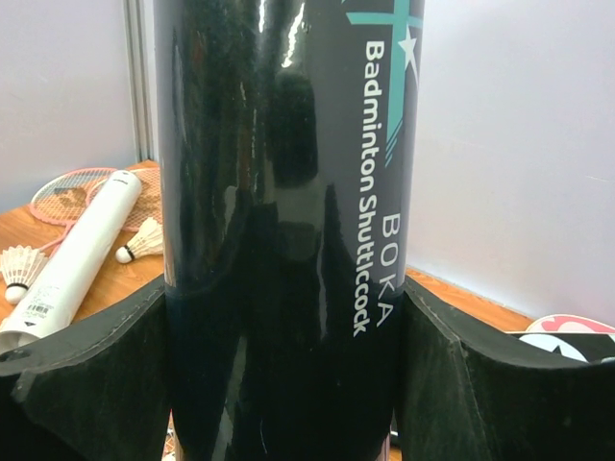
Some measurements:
If this were one lens of a stereo pair, which would show the smaller disparity between left and right images: the black tube located at (288, 72) or the white tube located at (45, 311)? Answer: the white tube
Would choosing the white tube located at (45, 311) be an error if the request was for whichever of the white tube located at (45, 311) and the black tube located at (288, 72) is further left in the image? Answer: no
Assuming the white tube located at (45, 311) and the black tube located at (288, 72) were identical in real size, which would cover fewer pixels, the black tube located at (288, 72) or the white tube located at (45, 311)? Answer: the white tube
Rotate the picture 90 degrees clockwise. Does the white tube located at (45, 311) end up above or below the black tube located at (288, 72)? Answer: above
